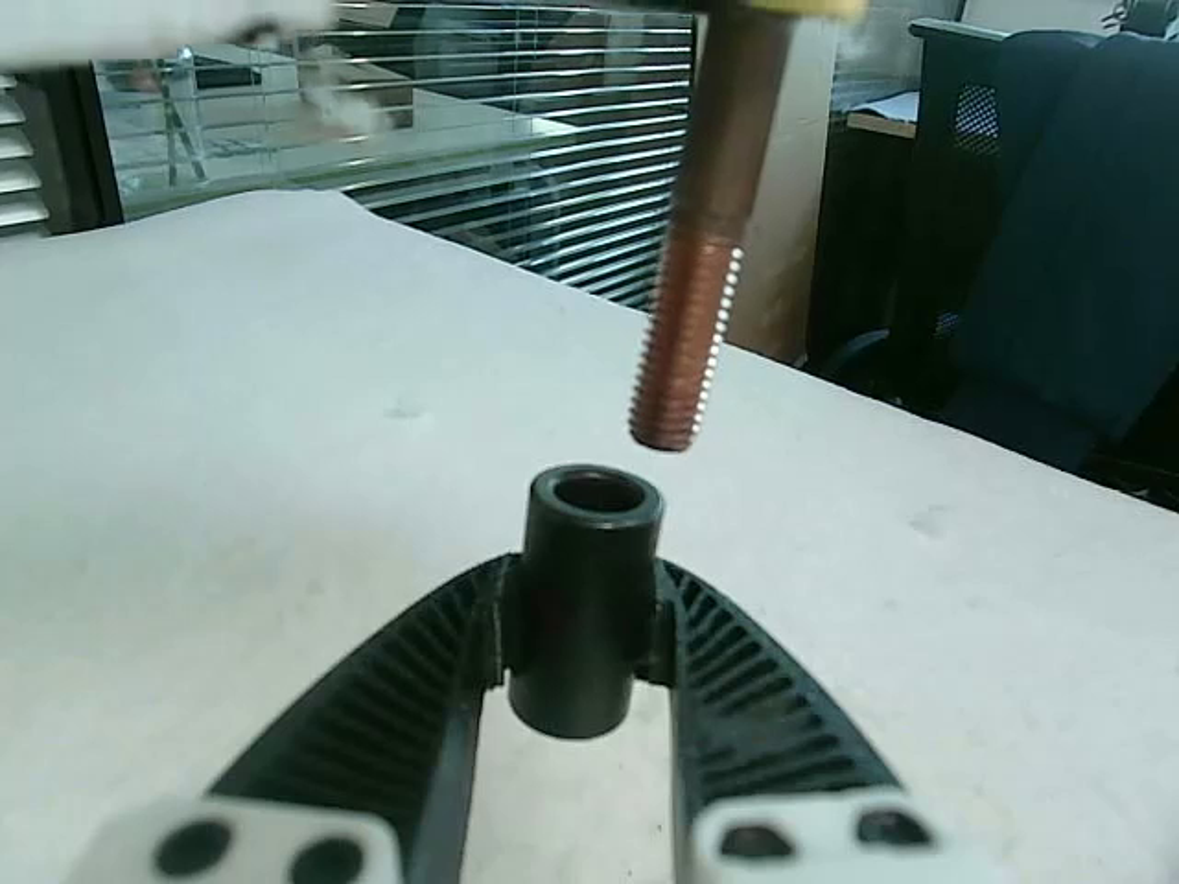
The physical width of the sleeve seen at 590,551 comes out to 0.023 m.
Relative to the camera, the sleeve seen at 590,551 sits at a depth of 0.118 m.
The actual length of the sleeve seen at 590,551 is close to 0.043 m.
